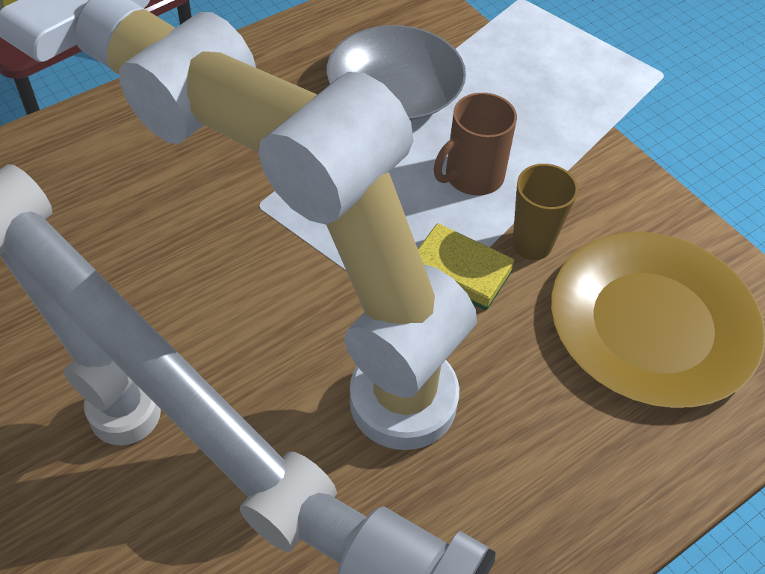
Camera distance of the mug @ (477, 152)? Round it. ~111 centimeters
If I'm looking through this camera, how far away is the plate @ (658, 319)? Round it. ~106 centimeters
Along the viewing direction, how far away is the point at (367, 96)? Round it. ~74 centimeters
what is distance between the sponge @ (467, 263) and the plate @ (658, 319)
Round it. ~22 centimeters
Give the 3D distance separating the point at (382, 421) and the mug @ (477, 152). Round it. ~36 centimeters
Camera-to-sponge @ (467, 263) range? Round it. ~107 centimeters
